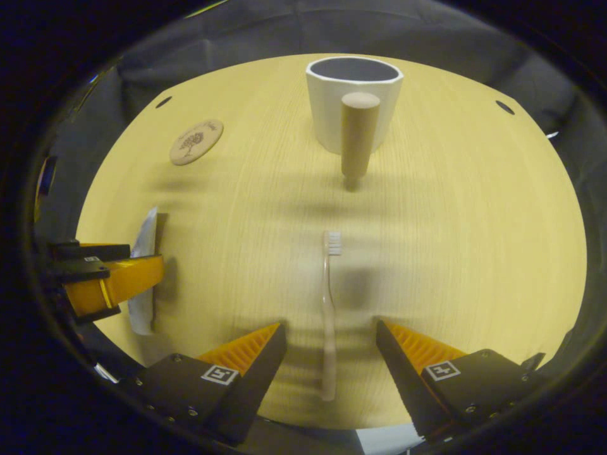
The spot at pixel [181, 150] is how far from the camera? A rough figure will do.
24 cm
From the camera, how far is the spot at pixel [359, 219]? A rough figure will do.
17 cm
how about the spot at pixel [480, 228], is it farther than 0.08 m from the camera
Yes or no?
yes
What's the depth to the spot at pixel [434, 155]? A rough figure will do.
18 cm
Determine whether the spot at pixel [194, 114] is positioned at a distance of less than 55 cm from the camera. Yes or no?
yes
